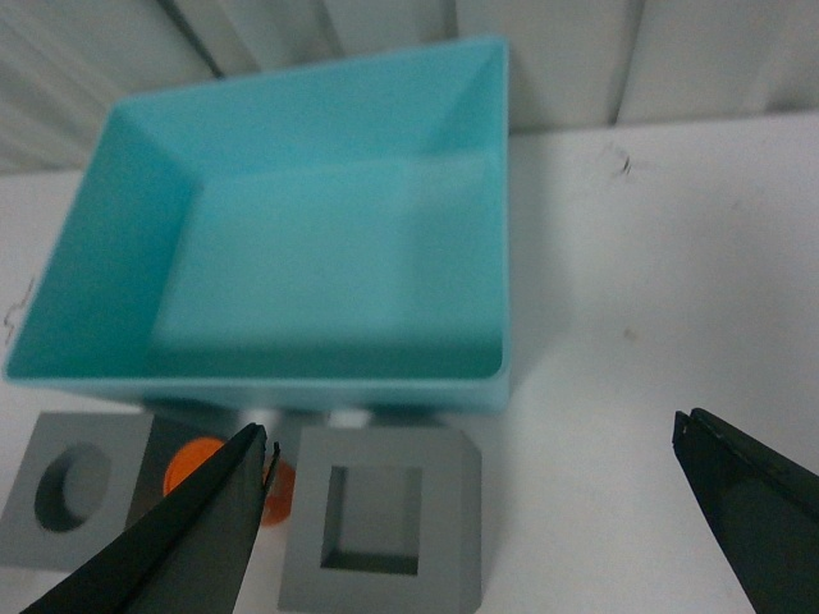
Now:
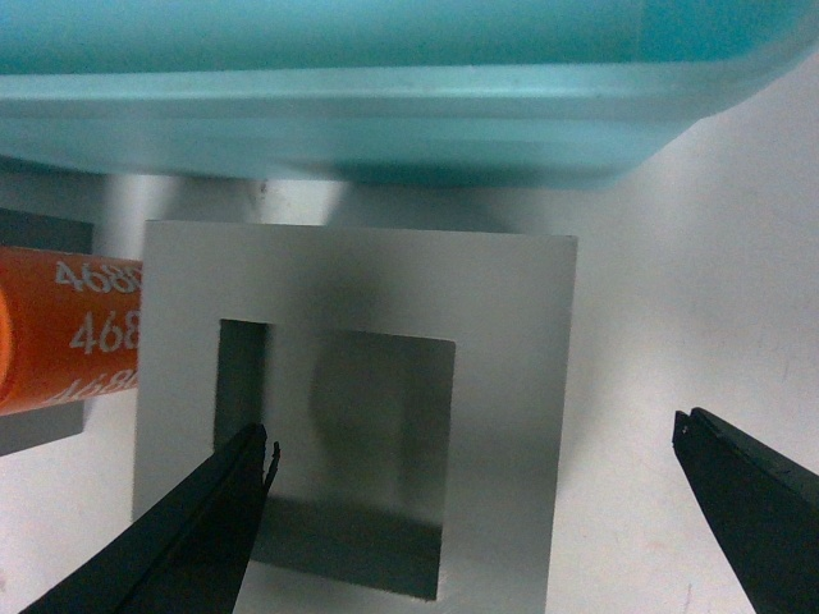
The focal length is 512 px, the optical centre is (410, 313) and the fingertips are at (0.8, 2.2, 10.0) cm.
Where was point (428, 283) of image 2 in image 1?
[411, 446]
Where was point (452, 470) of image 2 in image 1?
[422, 523]
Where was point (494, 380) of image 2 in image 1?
[437, 482]
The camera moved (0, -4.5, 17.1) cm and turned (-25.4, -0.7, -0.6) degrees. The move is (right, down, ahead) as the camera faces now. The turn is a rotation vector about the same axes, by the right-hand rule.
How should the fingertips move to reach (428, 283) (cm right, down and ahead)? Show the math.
Match in image 1: (411, 446)
Lens distortion: small
Without the rotation = (411, 446) rotated by (25.4, 0.7, 0.6) degrees = (417, 215)
Parallax in y = 215 - 283 = -68 px
Pixels from centre = 215 - 313 = -98 px
Depth = (focal length · move down - pixels from centre · move ahead) / parallax = (512 · (-4.5) - (-98) · 17.1) / (-68) = (-2304 - (-1675.8)) / (-68) = -628.2 / (-68) = 9.2 cm
Right of the camera = (x - centre x) · depth / focal length = (428 - 410) · 9.2 / 512 = 0.3 cm
Down from the camera = (y - centre y) · depth / focal length = (283 - 313) · 9.2 / 512 = -0.5 cm
Offset = (right, down, depth) - fingertips = (0.3, -0.5, 9.2) - (0.8, 2.2, 10.0) = (-0.5, -2.7, -0.8) cm
Between the fingers? no
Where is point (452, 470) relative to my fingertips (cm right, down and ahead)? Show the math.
Match in image 1: (422, 523)
Lens distortion: small
Without the rotation = (422, 523) rotated by (25.4, 0.7, 0.6) degrees = (426, 285)
Parallax in y = 285 - 470 = -185 px
Pixels from centre = 285 - 313 = -28 px
Depth = (focal length · move down - pixels from centre · move ahead) / parallax = (512 · (-4.5) - (-28) · 17.1) / (-185) = (-2304 - (-478.8)) / (-185) = -1825.2 / (-185) = 9.9 cm
Right of the camera = (x - centre x) · depth / focal length = (452 - 410) · 9.9 / 512 = 0.8 cm
Down from the camera = (y - centre y) · depth / focal length = (470 - 313) · 9.9 / 512 = 3.0 cm
Offset = (right, down, depth) - fingertips = (0.8, 3.0, 9.9) - (0.8, 2.2, 10.0) = (0.0, 0.8, -0.1) cm
Between the fingers? yes
